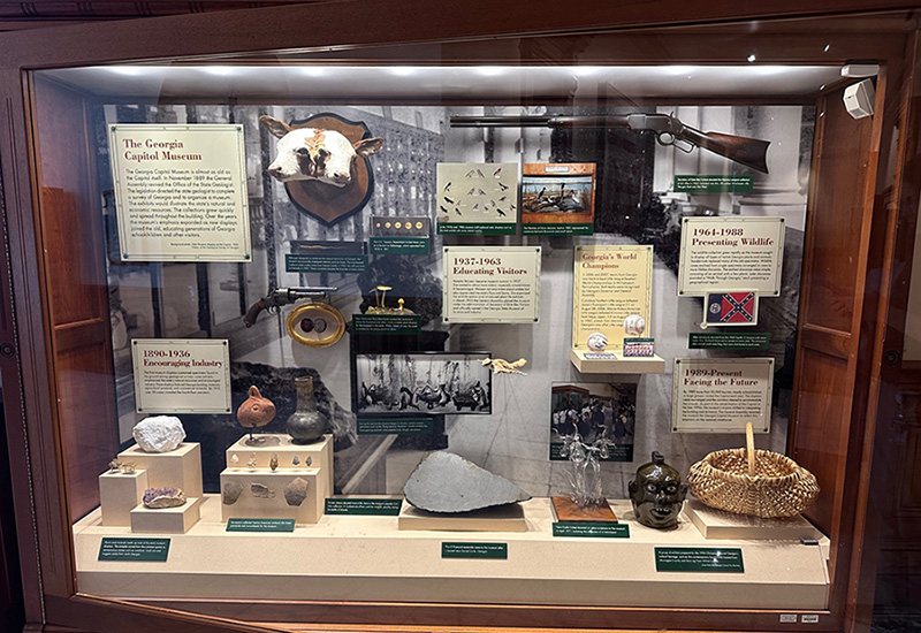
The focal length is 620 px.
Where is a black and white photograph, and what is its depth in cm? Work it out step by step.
Location: (423, 383)
Edges: (355, 383), (492, 384)
Size in pixels = sqrt((492 - 355)^2 + (384 - 383)^2) = 137 px
True size ≈ 51.0 cm
Distance = focal length * true size / size in pixels = 620 * 51.0 / 137 = 230.8 cm
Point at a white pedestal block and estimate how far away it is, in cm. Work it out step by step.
Location: (747, 525)
Edges: (685, 515), (821, 534)
Size in pixels = sqrt((821 - 685)^2 + (534 - 515)^2) = 137 px
True size ≈ 46.1 cm
Distance = focal length * true size / size in pixels = 620 * 46.1 / 137 = 208.6 cm
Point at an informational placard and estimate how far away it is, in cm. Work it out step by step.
Location: (181, 192)
Edges: (127, 124), (235, 260)
Size in pixels = sqrt((235 - 127)^2 + (260 - 124)^2) = 174 px
True size ≈ 56.6 cm
Distance = focal length * true size / size in pixels = 620 * 56.6 / 174 = 201.7 cm
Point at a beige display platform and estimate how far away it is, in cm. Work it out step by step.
Location: (431, 576)
Edges: (80, 558), (828, 581)
Size in pixels = sqrt((828 - 80)^2 + (581 - 558)^2) = 748 px
True size ≈ 246.5 cm
Distance = focal length * true size / size in pixels = 620 * 246.5 / 748 = 204.3 cm
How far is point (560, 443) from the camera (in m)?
2.341
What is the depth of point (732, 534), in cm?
208.6
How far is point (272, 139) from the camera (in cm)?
207.8
